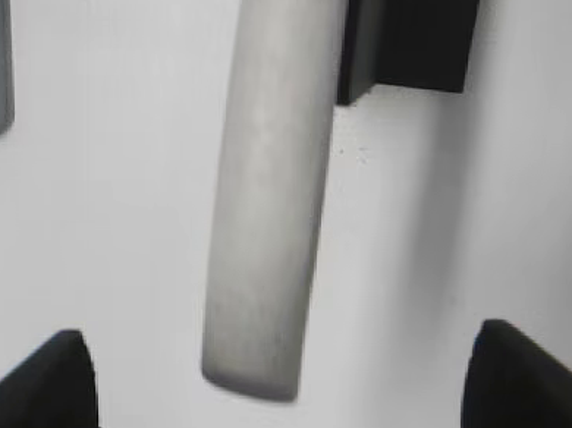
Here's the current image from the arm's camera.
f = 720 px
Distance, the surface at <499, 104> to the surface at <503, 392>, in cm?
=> Around 16.9 cm.
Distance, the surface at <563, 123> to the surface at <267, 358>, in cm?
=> Around 16.9 cm.
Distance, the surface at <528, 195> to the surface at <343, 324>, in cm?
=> Around 8.6 cm.
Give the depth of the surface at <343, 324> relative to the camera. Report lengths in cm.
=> Roughly 28.7 cm from the viewpoint.
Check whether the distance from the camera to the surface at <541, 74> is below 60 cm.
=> Yes
